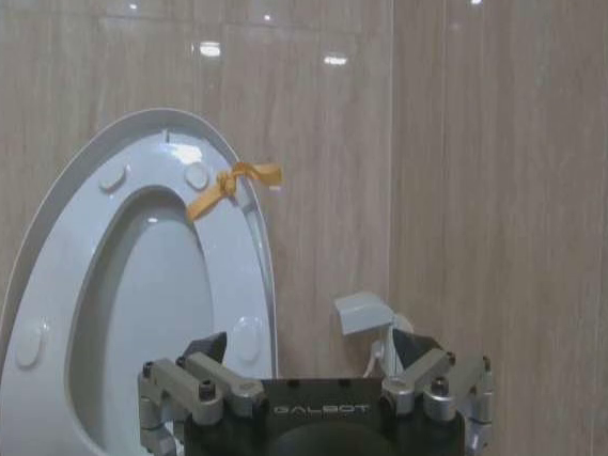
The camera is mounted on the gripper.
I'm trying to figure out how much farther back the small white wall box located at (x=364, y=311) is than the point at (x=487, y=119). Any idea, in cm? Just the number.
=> 22.6
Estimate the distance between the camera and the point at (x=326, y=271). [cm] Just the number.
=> 83.7
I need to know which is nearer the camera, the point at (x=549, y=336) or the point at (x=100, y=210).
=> point at (x=549, y=336)
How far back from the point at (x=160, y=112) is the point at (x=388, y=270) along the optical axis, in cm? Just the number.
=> 30.3
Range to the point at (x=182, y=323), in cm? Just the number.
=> 52.9
